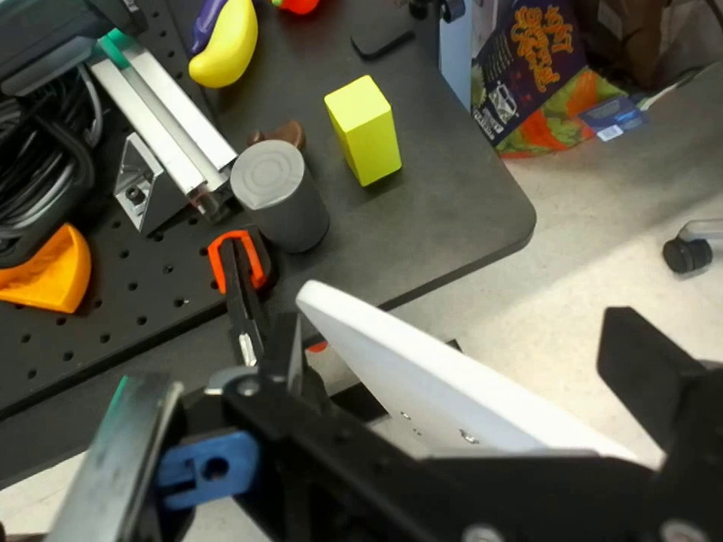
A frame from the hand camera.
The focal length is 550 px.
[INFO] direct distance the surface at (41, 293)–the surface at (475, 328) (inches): 32.6
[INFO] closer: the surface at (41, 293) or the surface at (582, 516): surface at (582, 516)
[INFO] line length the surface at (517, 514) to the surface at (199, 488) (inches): 2.6
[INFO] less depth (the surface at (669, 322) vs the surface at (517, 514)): surface at (517, 514)
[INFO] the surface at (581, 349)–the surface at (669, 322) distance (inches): 6.4
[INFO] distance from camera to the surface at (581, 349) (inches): 40.0
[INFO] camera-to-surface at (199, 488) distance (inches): 4.5
